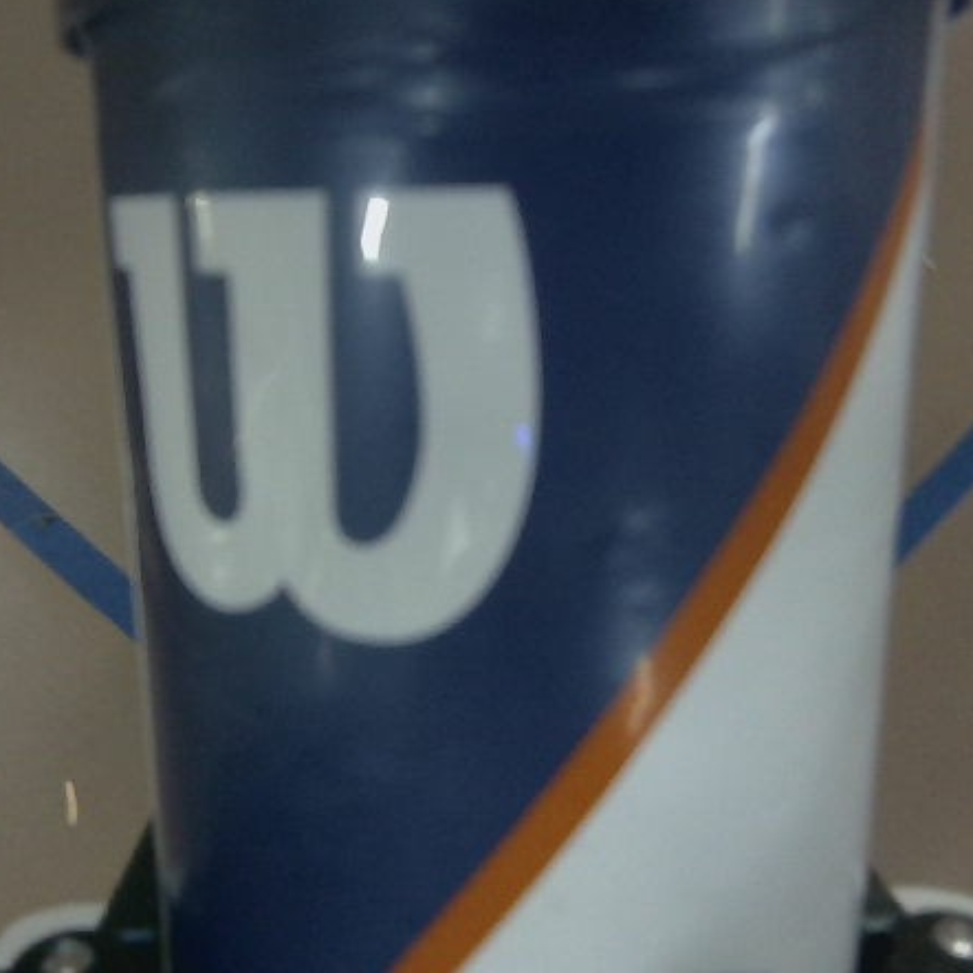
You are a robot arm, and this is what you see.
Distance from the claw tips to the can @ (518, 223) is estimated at 11.1 centimeters.
